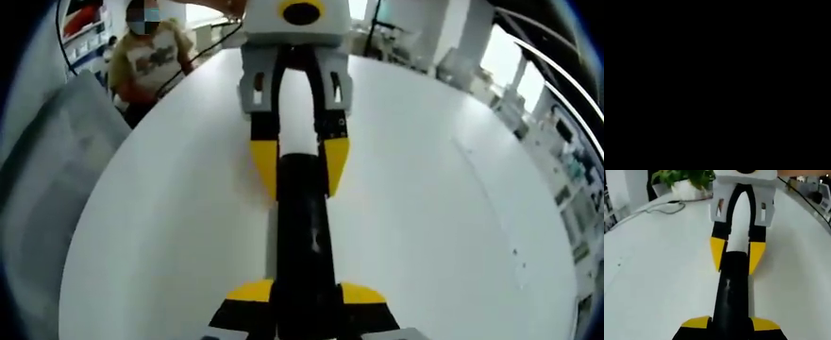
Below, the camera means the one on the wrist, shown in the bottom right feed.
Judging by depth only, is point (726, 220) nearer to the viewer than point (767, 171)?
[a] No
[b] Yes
a
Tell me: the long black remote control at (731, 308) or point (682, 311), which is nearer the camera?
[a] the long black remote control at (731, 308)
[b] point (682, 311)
a
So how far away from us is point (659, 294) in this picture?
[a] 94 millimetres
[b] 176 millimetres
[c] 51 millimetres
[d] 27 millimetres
b
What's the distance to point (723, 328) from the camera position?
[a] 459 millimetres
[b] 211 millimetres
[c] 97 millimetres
c
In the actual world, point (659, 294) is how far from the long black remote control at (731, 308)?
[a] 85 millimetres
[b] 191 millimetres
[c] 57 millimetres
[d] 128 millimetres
d
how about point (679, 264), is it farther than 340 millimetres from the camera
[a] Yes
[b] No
b
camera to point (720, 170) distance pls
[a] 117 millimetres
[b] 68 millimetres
a
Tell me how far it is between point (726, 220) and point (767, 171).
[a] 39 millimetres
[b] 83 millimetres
b
